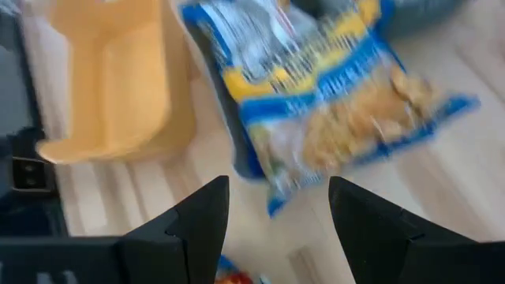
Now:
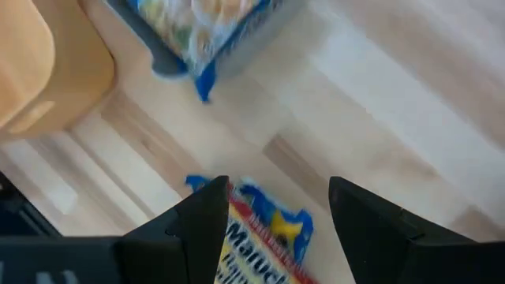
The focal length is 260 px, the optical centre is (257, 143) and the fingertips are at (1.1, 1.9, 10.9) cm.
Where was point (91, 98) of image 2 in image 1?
[162, 148]
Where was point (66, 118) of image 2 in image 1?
[135, 159]
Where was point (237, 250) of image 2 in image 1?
out of view
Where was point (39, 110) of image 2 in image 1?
[119, 154]
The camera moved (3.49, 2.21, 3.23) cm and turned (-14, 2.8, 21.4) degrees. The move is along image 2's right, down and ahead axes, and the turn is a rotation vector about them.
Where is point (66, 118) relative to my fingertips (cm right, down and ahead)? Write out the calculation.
In image 1: (135, 159)
Lens distortion: small
Corrected for the turn = (135, 159) rotated by (14, -2.8, -21.4) degrees = (123, 143)
Shift in x = 123 − 66 = 57 px
Pixels from centre = 123 − 257 = -134 px
Depth = (focal length × move right − pixels from centre × move ahead) / shift = (260 × 3.49 − (-134) × 3.23) / 57 = (907.4 − (-432.82)) / 57 = 1340.22 / 57 = 23.5 cm
Right of the camera ≈ -17.5 cm
Down from the camera ≈ -2.3 cm
From the fingertips = (right, down, depth) − fingertips = (-17.5, -2.3, 23.5) − (1.1, 1.9, 10.9) = (-18.6, -4.2, 12.6) cm
Between the fingers? no
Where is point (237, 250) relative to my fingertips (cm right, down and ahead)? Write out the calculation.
In image 1: out of view, so can't triangulate
Estimated depth ≈ 18.5 cm
Right of the camera = (x − centre x) × depth / focal length = (237 − 257) × 18.5 / 260 = -1.4 cm
Down from the camera = (y − centre y) × depth / focal length = (250 − 143) × 18.5 / 260 = 7.6 cm
From the fingertips = (right, down, depth) − fingertips = (-1.4, 7.6, 18.5) − (1.1, 1.9, 10.9) = (-2.5, 5.7, 7.6) cm
Between the fingers? no
